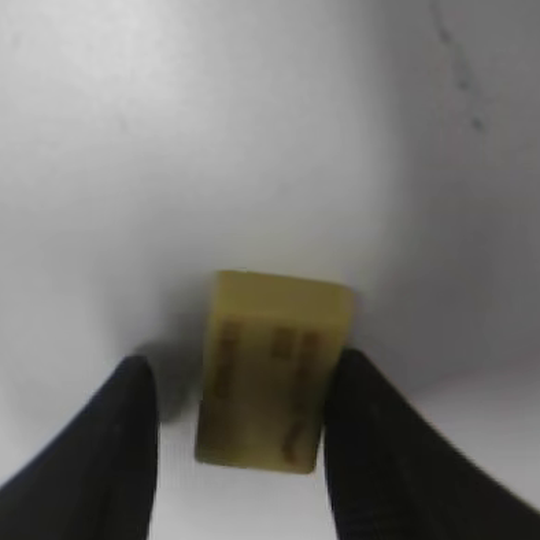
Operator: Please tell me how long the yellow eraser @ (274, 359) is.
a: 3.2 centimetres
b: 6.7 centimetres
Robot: a
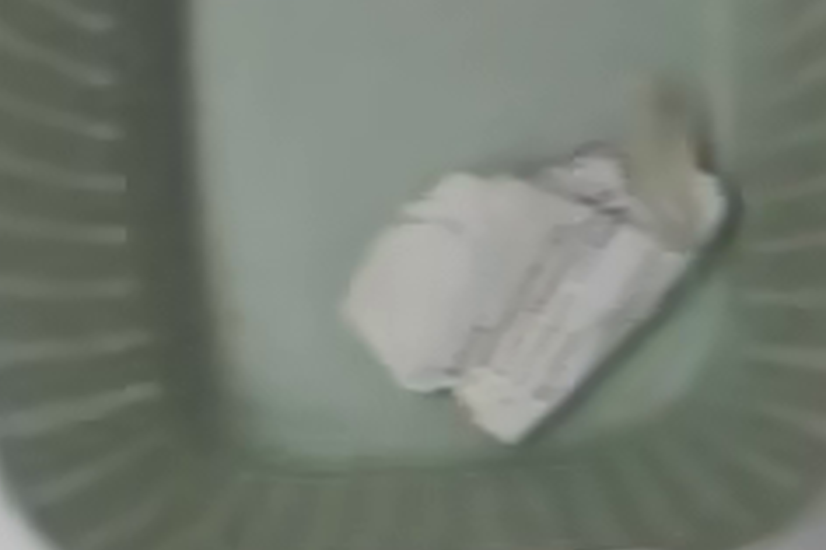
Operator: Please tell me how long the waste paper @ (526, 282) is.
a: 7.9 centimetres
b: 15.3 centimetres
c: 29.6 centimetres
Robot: a
